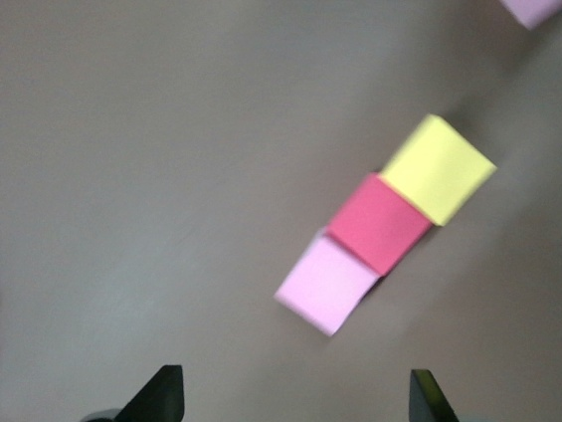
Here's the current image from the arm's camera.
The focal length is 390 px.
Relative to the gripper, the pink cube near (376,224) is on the right.
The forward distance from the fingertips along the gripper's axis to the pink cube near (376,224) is 15.0 centimeters.
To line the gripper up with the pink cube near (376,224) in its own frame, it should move 5.4 centimeters right and 6.4 centimeters up.
